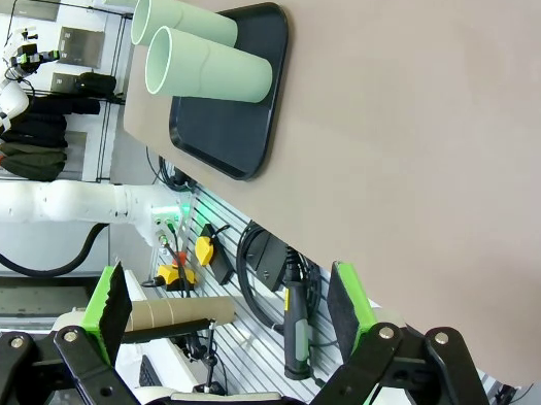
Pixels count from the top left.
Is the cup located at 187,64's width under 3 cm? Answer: Nope.
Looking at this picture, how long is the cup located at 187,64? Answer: 17.3 cm, roughly.
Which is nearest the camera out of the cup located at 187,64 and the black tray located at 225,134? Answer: It looks like the cup is nearer.
